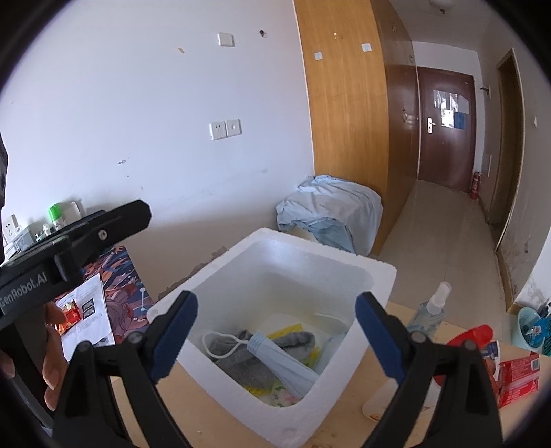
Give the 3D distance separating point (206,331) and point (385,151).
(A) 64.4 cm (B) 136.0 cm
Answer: B
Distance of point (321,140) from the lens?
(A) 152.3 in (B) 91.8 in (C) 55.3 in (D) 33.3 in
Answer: C
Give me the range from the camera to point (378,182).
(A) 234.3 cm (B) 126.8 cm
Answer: B
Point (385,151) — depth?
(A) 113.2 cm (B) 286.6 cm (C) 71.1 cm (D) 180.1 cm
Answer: A
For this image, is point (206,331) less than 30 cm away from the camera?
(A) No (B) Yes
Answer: B
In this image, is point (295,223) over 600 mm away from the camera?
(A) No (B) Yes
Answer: B
